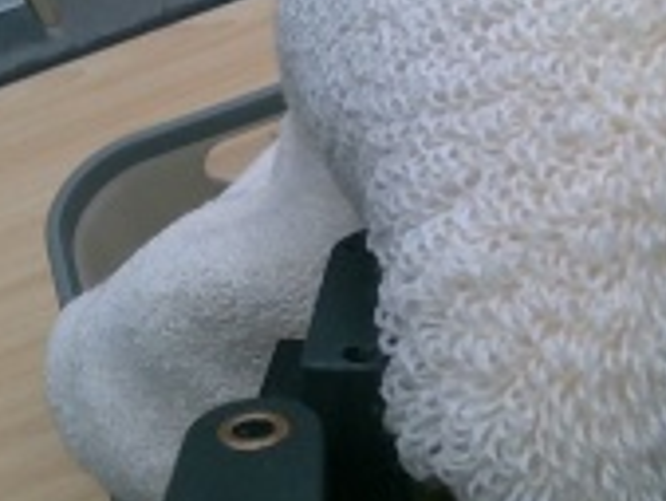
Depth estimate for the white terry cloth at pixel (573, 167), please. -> 7.8 centimetres
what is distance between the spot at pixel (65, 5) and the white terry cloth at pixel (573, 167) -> 155.5 centimetres
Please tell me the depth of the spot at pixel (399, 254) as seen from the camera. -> 8.4 centimetres
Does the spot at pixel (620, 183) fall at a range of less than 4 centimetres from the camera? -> no
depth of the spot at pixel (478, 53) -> 8.2 centimetres
